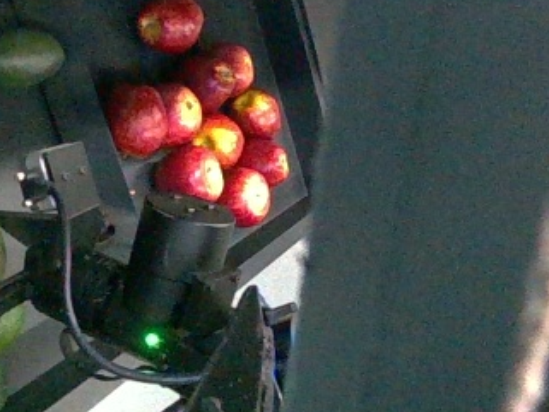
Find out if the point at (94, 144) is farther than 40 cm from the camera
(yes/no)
yes
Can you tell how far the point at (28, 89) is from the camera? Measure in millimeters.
606 mm
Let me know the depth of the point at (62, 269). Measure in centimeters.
37.5 cm
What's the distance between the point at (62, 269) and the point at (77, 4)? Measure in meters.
0.393 m
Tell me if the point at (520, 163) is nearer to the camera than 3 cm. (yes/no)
no
